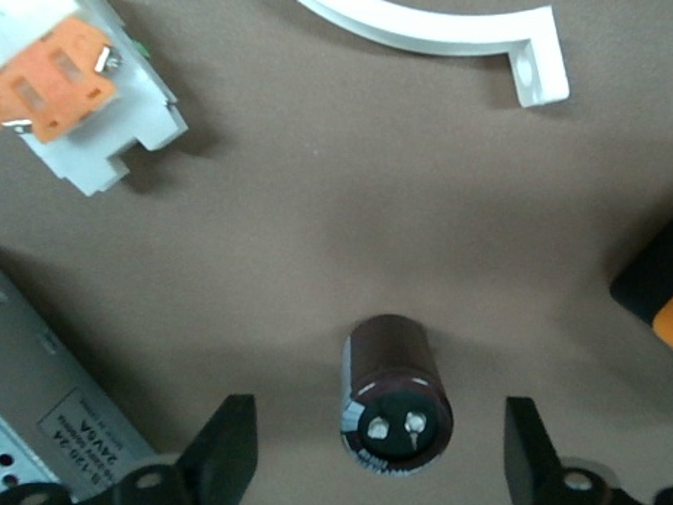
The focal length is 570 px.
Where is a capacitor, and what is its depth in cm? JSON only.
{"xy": [397, 400], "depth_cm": 14.7}
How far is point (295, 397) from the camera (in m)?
0.192
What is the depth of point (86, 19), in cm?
13.8
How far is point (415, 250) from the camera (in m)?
0.186
